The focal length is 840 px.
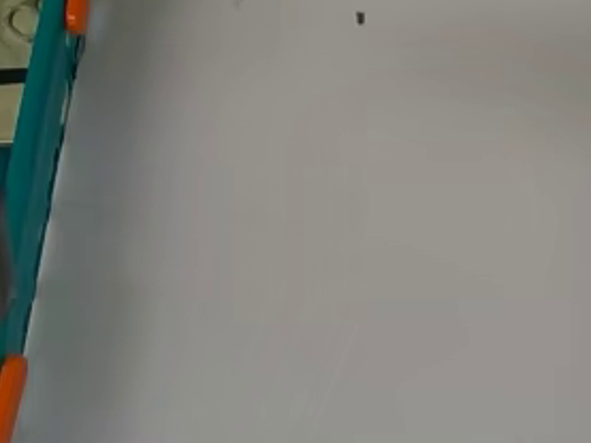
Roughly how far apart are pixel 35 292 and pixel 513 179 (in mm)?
214

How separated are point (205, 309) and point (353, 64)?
0.130 metres

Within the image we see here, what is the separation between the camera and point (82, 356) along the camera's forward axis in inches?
14.27

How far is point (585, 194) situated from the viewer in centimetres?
37.5

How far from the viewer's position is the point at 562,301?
0.366 m

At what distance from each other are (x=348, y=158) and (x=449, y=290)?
74 mm

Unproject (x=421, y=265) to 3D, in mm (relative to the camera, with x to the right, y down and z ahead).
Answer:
(56, 19, 369)

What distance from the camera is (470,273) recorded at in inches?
14.50

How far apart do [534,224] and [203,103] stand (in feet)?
0.527

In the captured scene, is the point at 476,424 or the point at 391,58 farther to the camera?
the point at 391,58

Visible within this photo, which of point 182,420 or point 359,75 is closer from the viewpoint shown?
point 182,420

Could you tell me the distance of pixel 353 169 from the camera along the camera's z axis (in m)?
0.378

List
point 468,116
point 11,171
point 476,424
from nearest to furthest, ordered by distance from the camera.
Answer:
point 11,171
point 476,424
point 468,116

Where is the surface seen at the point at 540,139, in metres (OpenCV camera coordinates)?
(0.115, -0.038, 0.380)

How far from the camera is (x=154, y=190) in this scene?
37.6 centimetres

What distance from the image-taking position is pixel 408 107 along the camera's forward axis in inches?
15.09

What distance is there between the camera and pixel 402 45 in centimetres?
38.9

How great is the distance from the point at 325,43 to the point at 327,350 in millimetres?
141

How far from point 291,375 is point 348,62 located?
14.4 cm

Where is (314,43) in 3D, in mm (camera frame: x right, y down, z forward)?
(9, -85, 390)

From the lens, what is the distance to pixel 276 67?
1.272 feet

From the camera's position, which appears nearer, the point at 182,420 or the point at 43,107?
the point at 43,107

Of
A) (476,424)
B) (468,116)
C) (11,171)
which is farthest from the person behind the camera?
(468,116)
